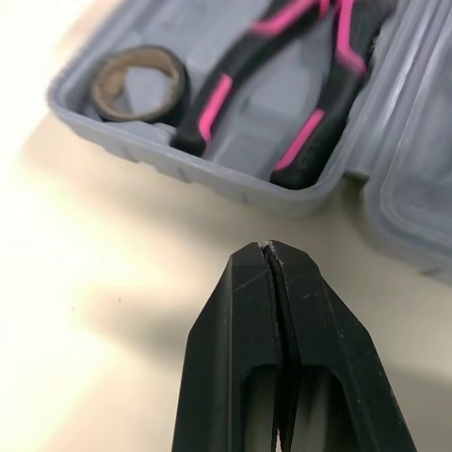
### Is the black tape roll near x=107, y=85's width under 2cm? True or false?
false

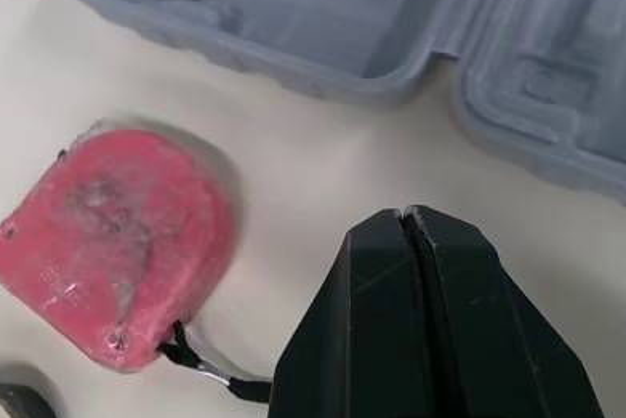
### Is the red D-shaped plastic tape measure near x=119, y=244's width under 2cm? True or false?
false

